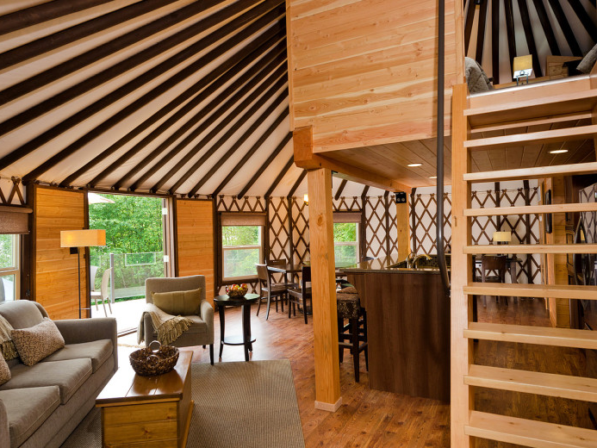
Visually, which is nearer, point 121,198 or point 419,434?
point 419,434

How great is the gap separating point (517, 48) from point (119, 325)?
624 cm

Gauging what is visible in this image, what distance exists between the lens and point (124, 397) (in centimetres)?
217

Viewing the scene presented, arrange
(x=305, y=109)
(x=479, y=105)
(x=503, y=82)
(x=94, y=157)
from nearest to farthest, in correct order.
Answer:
(x=479, y=105) < (x=305, y=109) < (x=94, y=157) < (x=503, y=82)

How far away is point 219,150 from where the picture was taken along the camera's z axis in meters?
5.86

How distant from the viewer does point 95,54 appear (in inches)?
107

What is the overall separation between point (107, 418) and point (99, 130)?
2789 millimetres

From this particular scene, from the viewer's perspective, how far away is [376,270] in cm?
333

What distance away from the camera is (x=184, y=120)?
15.4 feet

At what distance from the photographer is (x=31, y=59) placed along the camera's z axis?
247 cm

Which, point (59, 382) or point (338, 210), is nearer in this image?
point (59, 382)

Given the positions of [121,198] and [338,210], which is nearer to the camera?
[338,210]

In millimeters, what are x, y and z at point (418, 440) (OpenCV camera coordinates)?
(731, 1325, 2505)

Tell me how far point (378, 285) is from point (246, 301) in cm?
139

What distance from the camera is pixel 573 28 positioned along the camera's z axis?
13.9 feet

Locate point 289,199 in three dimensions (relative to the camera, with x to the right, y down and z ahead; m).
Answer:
(-0.19, -0.48, 7.95)

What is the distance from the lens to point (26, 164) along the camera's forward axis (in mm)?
3969

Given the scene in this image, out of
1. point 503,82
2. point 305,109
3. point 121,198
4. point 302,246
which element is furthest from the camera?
point 121,198

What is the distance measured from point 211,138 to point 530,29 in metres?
3.82

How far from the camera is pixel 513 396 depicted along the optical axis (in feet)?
10.2

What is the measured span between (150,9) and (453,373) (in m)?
2.58

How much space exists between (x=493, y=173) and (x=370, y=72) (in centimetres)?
119

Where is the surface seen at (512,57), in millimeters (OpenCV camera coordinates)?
(2533, -1980, 4892)
